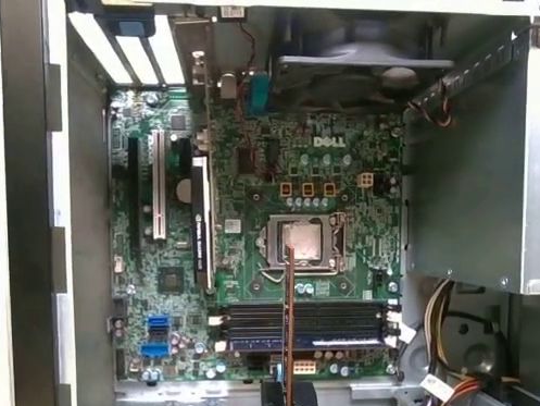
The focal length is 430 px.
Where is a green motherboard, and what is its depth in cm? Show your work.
Pixel: (308, 182)
Edges: (112, 235), (399, 235)
Size in the image = 399 - 112 = 287 px
Actual size ≈ 24.3 cm
Depth = focal length * actual size / size in the image = 430 * 24.3 / 287 = 36.4 cm
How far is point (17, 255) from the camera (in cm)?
20.2
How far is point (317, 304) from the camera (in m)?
0.365
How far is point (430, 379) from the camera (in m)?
0.356
